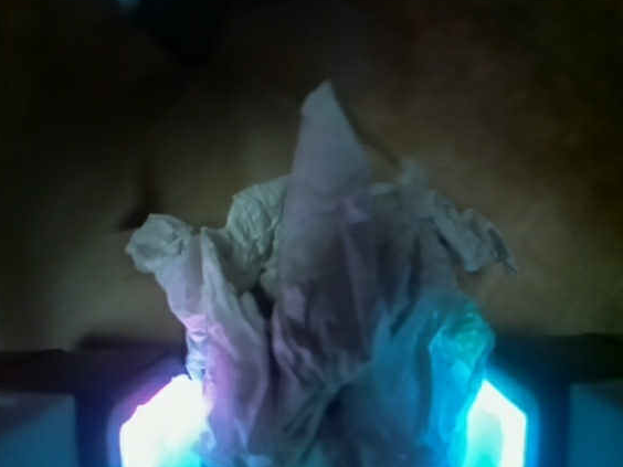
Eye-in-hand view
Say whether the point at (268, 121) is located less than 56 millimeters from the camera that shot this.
No.

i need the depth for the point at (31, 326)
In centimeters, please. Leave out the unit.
7.1

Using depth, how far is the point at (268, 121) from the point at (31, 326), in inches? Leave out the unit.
2.6

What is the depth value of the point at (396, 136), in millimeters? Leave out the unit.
76

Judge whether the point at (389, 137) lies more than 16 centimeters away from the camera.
No.

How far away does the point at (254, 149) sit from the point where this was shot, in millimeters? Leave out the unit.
76

